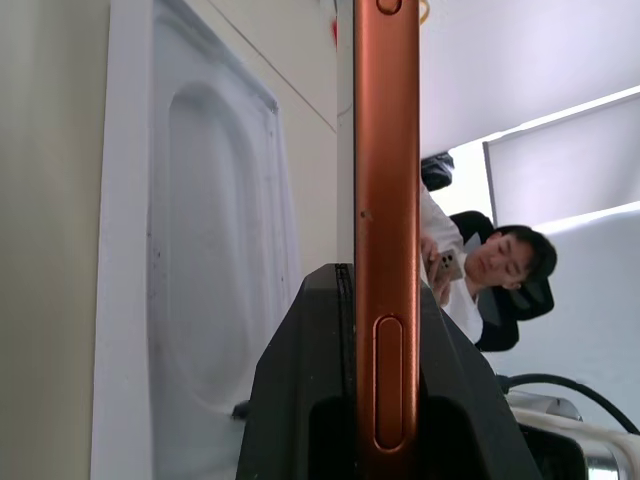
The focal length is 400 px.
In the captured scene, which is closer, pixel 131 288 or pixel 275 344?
pixel 275 344

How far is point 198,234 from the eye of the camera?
0.545 ft

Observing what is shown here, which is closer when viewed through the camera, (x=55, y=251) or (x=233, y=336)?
(x=55, y=251)

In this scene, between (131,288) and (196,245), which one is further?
(196,245)

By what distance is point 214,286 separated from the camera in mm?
167

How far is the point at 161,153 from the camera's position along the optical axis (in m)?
0.155

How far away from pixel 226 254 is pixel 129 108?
72 millimetres

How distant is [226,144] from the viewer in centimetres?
20.7

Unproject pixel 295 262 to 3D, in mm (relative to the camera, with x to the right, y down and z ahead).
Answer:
(-15, 12, 243)

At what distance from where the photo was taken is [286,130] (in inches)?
11.33

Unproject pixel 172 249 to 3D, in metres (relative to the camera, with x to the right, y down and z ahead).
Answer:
(-0.055, 0.003, 0.148)

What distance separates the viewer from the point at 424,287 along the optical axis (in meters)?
0.083

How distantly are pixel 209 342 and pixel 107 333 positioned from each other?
4.5 centimetres

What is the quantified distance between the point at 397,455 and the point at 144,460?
90mm

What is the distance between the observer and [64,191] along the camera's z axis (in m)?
0.115

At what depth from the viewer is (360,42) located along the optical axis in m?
0.060

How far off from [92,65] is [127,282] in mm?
77

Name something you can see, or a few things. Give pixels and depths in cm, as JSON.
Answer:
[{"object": "box", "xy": [191, 260], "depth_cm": 15.6}, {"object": "phone", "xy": [385, 200], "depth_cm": 5.9}]
